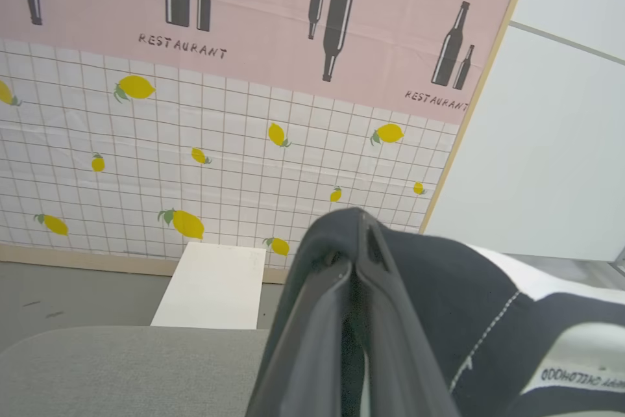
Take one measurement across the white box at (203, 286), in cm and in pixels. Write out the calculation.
Real size: about 21.8 cm
Edge pixels: (168, 283), (260, 292)
Apparent size = sqrt((260 - 168)^2 + (292 - 283)^2) = 92 px
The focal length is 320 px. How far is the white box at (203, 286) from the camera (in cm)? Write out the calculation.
Depth = focal length * real size / apparent size = 320 * 21.8 / 92 = 75.8 cm
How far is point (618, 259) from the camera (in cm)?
151.6
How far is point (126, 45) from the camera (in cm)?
61.9
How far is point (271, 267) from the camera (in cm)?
96.6
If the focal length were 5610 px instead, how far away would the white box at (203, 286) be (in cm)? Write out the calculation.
Depth = focal length * real size / apparent size = 5610 * 21.8 / 92 = 1329.3 cm
